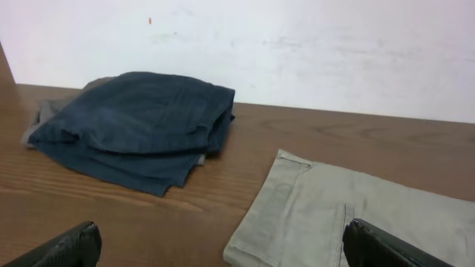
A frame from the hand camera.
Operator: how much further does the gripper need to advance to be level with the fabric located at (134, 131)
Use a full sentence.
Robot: Measured along the approach axis, the fingertips are short of the fabric located at (134, 131) by 28.6 cm.
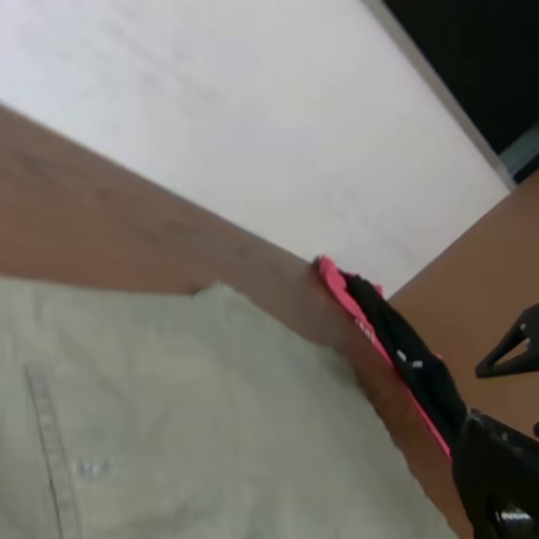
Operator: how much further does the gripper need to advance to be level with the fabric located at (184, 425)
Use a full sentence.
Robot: Measured along the approach axis, the fingertips are short of the fabric located at (184, 425) by 21.5 cm.
